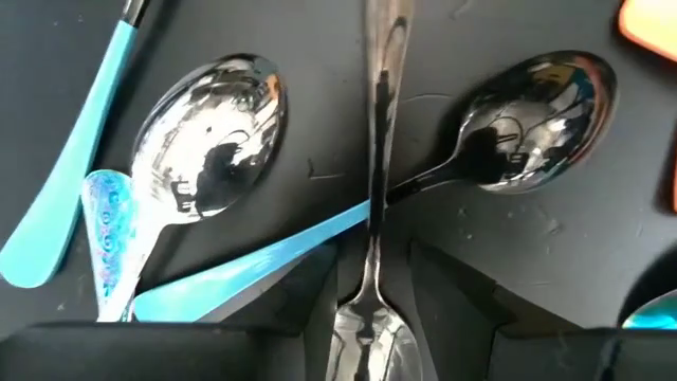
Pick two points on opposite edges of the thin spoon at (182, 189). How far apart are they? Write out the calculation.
Physical size ≈ 3.0 cm
Opposite edges: (136, 142), (209, 216)
Apparent size = √((209 - 136)² + (216 - 142)²) = 104 px
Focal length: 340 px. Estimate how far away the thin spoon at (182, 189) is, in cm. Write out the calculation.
Distance = focal length · physical size / apparent size = 340 · 3.0 / 104 = 9.8 cm
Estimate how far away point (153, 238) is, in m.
0.104
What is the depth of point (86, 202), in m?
0.107
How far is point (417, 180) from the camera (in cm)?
10.7
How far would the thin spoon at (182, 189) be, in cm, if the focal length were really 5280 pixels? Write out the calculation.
Distance = focal length · physical size / apparent size = 5280 · 3.0 / 104 = 152.3 cm
